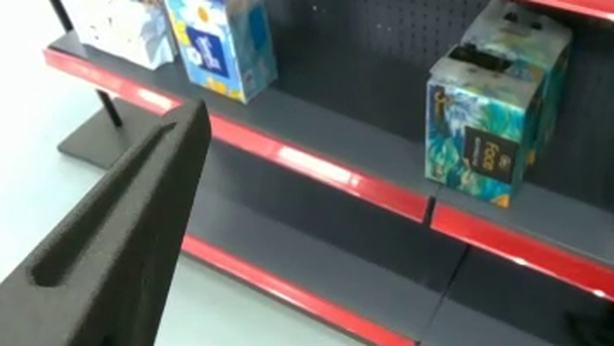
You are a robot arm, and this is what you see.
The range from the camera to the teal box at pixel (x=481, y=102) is 69.4 centimeters.
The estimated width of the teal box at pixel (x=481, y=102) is 13.4 centimeters.
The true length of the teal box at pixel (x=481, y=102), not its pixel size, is 19.3 centimeters.
